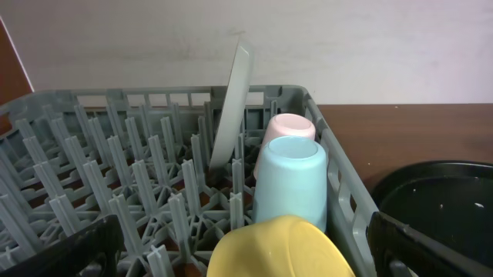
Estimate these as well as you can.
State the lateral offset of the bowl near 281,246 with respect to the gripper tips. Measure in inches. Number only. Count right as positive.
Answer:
0.8
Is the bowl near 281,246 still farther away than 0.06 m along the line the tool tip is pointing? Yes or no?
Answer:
No
